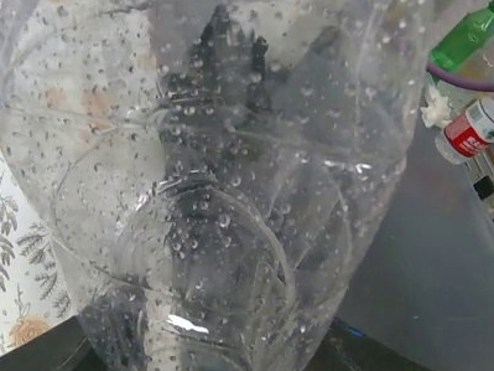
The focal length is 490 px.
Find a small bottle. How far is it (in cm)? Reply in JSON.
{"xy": [474, 29], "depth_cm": 73.5}
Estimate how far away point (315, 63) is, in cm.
7.7
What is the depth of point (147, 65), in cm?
7.6
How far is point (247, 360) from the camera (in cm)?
9.2
